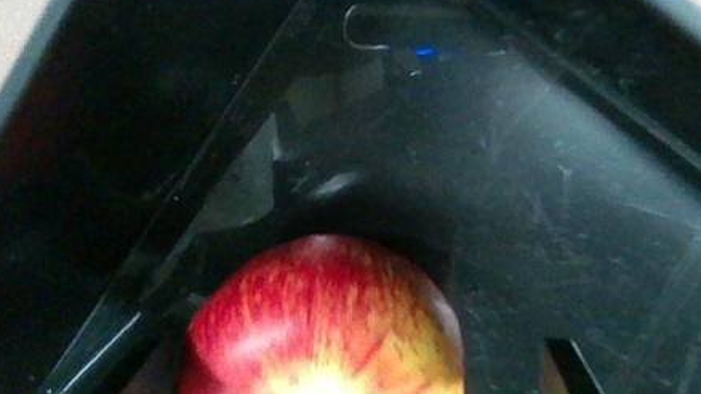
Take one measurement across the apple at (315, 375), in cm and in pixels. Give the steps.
True span ≈ 6.8 cm
Edge pixels: (180, 375), (463, 375)
Span in pixels = 463 − 180 = 283 px
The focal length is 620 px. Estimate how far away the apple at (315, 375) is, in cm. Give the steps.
Depth = focal length × true span ÷ span in pixels = 620 × 6.8 ÷ 283 = 14.9 cm
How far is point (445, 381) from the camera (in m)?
0.147
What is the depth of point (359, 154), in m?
0.195
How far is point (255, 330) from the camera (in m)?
0.139
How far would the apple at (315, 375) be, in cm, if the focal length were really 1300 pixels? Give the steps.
Depth = focal length × true span ÷ span in pixels = 1300 × 6.8 ÷ 283 = 31.2 cm
